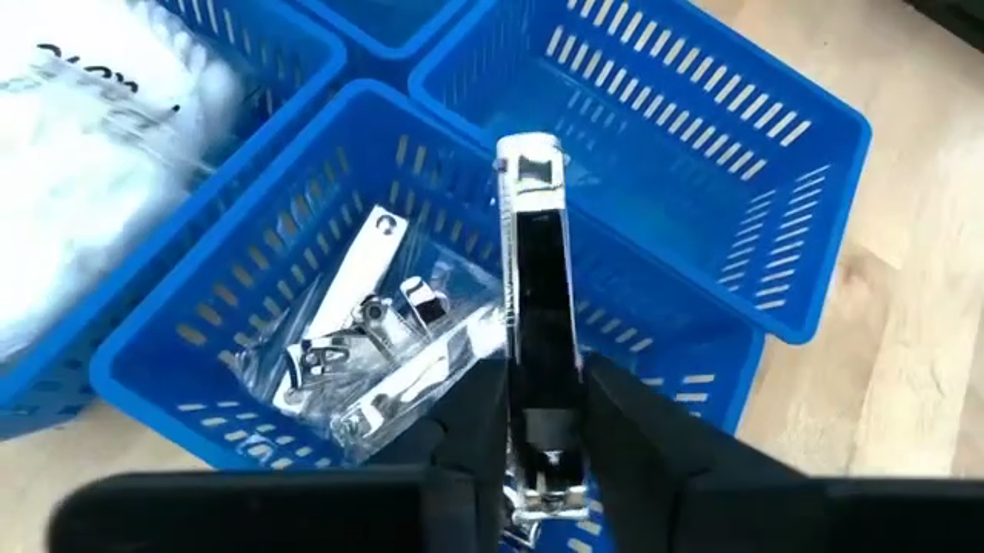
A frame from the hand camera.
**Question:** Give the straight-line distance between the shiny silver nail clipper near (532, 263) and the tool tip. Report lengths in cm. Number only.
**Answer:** 2.6

